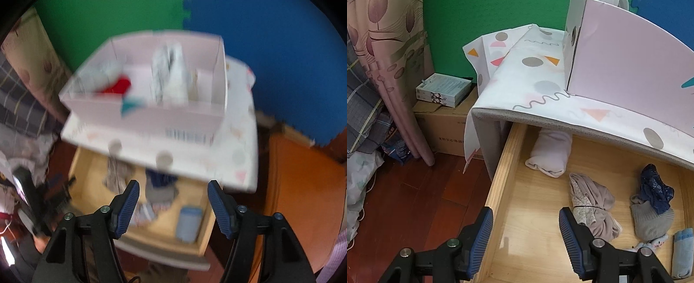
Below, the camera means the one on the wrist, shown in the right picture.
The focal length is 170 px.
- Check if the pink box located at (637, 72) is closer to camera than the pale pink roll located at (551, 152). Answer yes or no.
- Yes
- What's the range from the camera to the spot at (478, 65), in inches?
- 15.9 in
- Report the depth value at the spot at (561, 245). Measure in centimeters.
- 19.9 cm
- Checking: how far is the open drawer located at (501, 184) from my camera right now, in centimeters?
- 18.4 cm
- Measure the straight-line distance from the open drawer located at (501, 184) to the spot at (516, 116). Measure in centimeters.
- 7.8 cm
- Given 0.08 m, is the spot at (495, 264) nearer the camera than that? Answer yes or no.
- No
